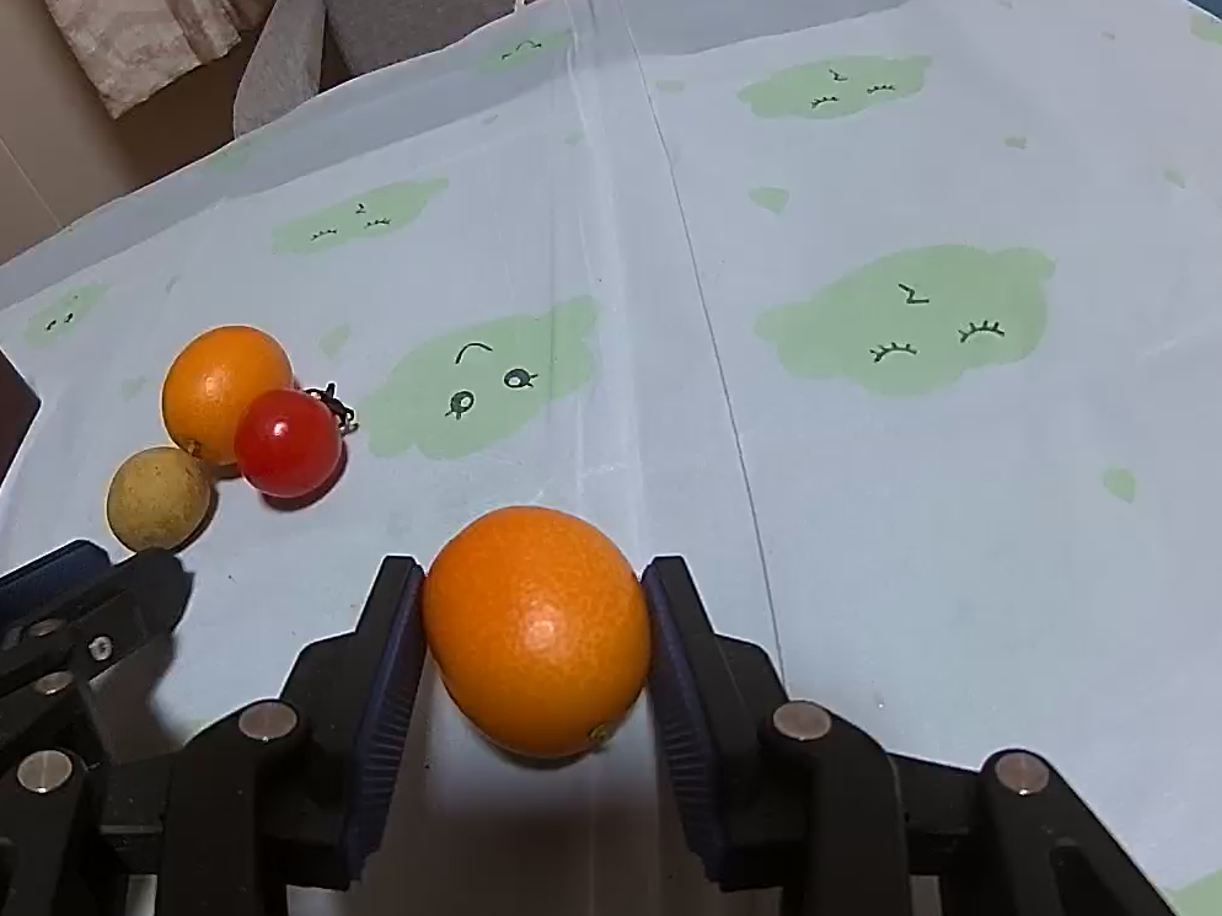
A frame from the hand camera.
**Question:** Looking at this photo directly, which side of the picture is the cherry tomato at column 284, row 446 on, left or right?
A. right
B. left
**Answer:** B

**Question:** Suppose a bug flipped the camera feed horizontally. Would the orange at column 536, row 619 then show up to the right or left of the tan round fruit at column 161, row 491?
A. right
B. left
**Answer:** B

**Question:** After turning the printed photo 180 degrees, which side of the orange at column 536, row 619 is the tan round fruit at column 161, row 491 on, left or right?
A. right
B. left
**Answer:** A

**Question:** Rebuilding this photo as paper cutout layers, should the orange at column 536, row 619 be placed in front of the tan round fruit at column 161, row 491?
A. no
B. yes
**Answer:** B

